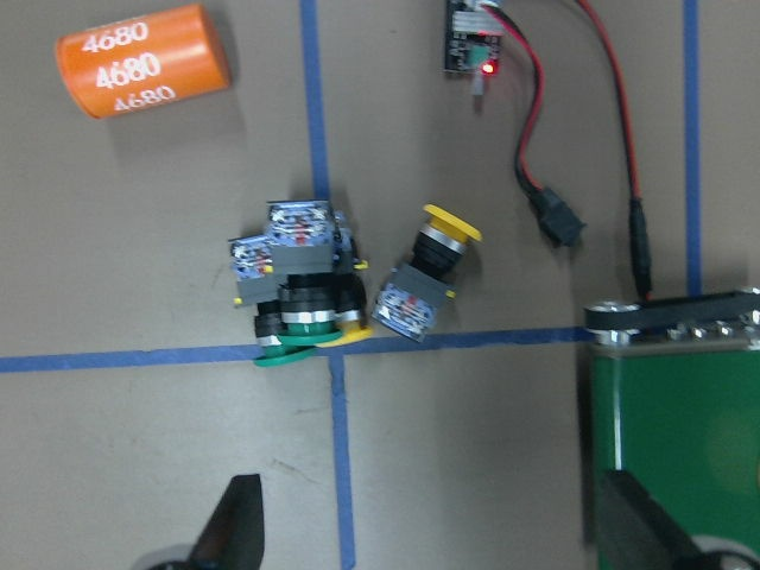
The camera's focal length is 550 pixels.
Question: Lining up with the small circuit board at (475,36) — what's the left/right and up/down move for the gripper, in m?
Answer: Move the gripper 0.043 m to the right and 0.190 m up.

Question: Along the line the hand is pointing, how far ahead of the fingertips does the small circuit board at (475,36) lie, in m?
Answer: 0.201 m in the pointing direction.

